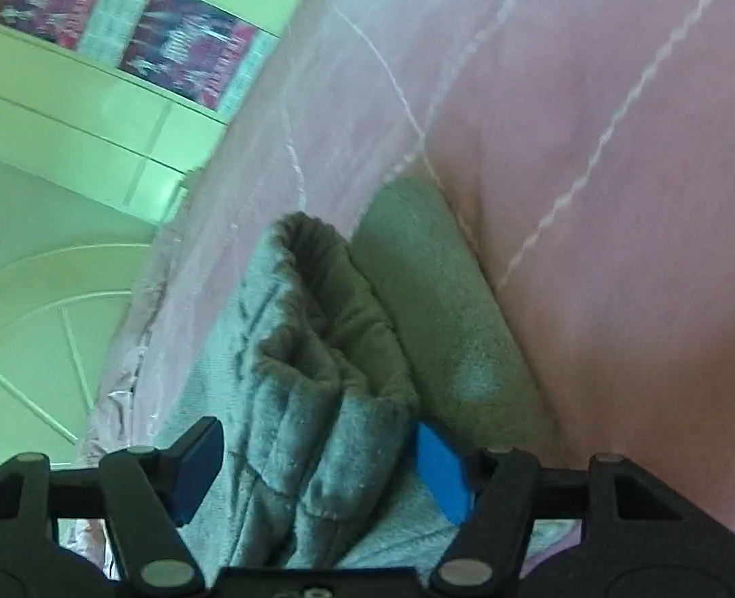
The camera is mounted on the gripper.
Less than 4 centimetres from the camera: is that where point (x=685, y=440) is?
Answer: No
Less than 6 centimetres from the camera: is that where point (x=614, y=416) is?
Answer: No
Less than 210 centimetres from the camera: is that where point (x=176, y=297) is?
Answer: Yes
